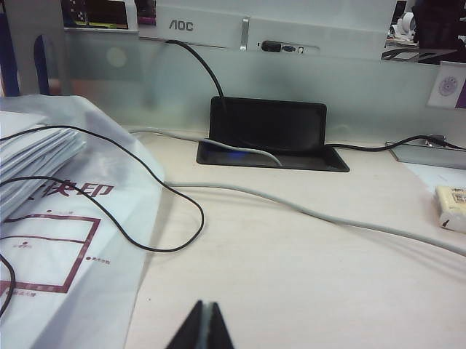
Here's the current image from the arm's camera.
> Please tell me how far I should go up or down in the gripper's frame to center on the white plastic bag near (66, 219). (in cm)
12.6 cm down.
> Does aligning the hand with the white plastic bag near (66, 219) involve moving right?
No
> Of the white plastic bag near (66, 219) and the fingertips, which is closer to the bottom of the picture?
The fingertips.
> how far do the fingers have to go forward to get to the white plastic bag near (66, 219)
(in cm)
About 21.1 cm.
